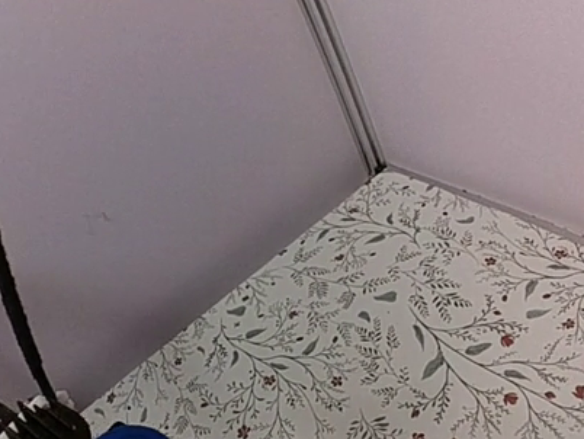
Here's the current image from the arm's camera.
In camera coordinates, pixel [99, 207] has a depth of 668 mm.
In camera coordinates, pixel [284, 73] has a depth of 767 mm.
Measured point to point, pixel [337, 13] and pixel [284, 73] are 128 mm apart.
